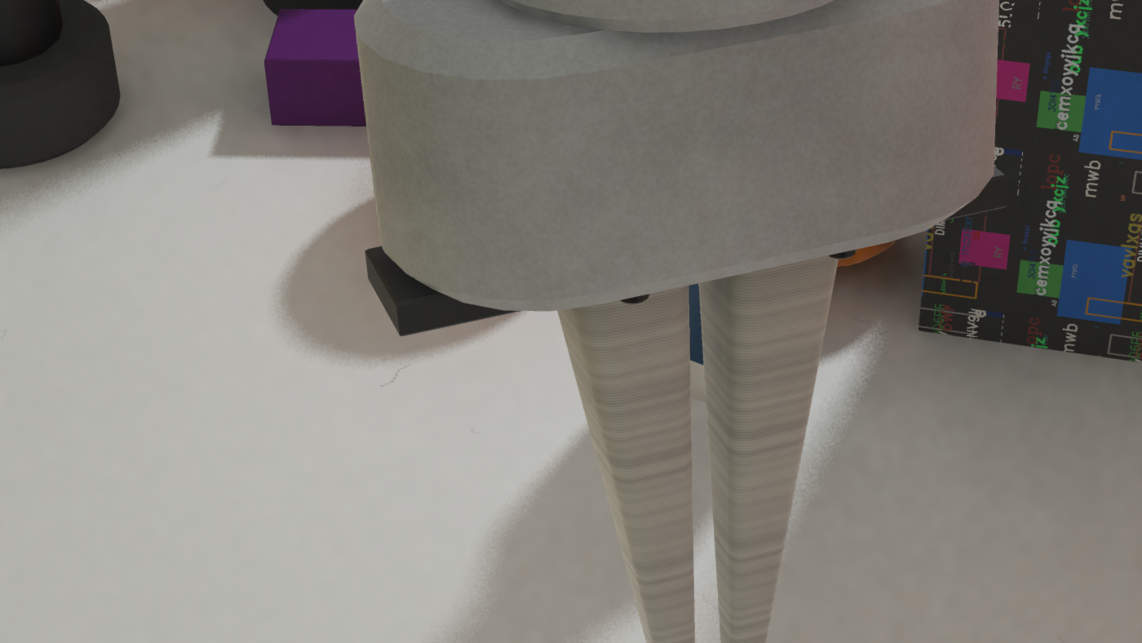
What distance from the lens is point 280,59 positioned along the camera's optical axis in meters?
0.850

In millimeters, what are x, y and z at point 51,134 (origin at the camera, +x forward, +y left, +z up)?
(843, 188, 68)

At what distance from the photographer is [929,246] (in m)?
0.739

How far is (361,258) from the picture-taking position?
2.626 ft

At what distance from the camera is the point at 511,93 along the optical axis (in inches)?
12.78

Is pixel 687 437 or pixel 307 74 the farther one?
pixel 307 74

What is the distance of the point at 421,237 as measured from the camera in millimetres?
344

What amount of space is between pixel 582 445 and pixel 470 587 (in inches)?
2.74

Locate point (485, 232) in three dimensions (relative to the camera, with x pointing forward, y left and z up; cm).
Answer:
(33.6, 1.2, 1.3)

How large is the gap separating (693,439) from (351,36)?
9.14 inches

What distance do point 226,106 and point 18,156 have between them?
0.268ft

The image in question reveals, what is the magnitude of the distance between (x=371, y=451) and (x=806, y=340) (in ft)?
1.175

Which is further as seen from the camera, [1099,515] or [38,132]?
[38,132]

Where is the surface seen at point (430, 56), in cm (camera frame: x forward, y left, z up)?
(32.8, 2.0, 3.7)

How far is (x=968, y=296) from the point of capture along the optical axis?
74.7 centimetres

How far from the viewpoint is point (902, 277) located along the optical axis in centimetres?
78.5

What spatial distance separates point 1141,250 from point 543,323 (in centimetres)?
19.3

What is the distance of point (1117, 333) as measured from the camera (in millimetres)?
741

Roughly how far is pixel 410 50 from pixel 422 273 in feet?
0.116

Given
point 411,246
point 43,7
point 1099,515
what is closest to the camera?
point 411,246

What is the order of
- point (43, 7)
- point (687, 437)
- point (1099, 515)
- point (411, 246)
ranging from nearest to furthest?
point (411, 246) → point (687, 437) → point (1099, 515) → point (43, 7)

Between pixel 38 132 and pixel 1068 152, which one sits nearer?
pixel 1068 152

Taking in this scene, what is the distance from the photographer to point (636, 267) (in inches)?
13.42
